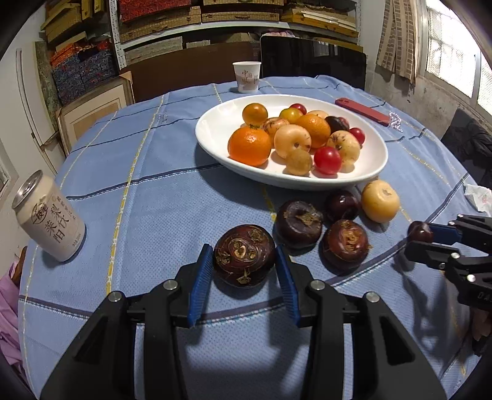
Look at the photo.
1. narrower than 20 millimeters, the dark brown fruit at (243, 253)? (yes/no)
No.
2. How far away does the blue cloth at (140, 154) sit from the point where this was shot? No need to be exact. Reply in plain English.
It's 254 millimeters away.
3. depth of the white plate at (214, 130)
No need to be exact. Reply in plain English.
About 240 millimeters.
